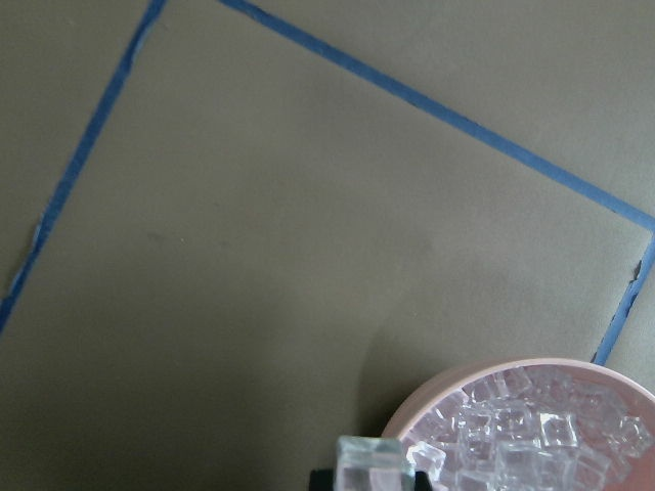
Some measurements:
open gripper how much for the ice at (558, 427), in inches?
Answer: 0.9 in
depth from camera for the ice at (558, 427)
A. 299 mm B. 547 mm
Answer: A.
